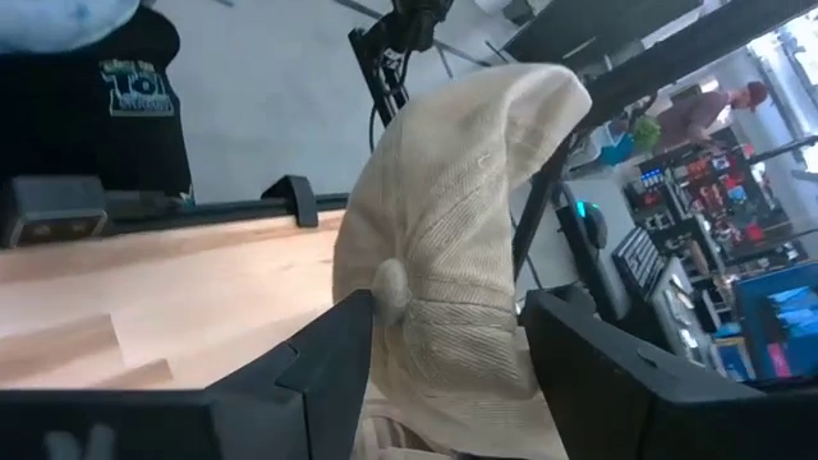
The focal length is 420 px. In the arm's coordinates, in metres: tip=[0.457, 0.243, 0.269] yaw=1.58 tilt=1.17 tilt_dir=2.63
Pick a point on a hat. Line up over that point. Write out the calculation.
Hat: at (476, 396)
Where the gripper would land: (450, 302)
Offset right in the picture ≈ 0.007 m
Offset up in the picture ≈ -0.023 m
Picture right, in the arm's axes = (cos(yaw), sin(yaw)) = (cos(1.58), sin(1.58)) = (-0.009, 1.000)
Picture up, in the arm's axes = (-sin(yaw), cos(yaw)) = (-1.000, -0.009)
Move = offset right × picture right + offset up × picture up = 0.007 × (-0.009, 1.000) + (-0.023) × (-1.000, -0.009) = (0.023, 0.007) m
Target = tip + move = (0.457, 0.243) + (0.023, 0.007) = (0.480, 0.250) m
Length of the move = √(0.023² + 0.007²) = 0.024 m
Lined up before moving (within 0.02 m)? 0.024 ≥ 0.02, so no
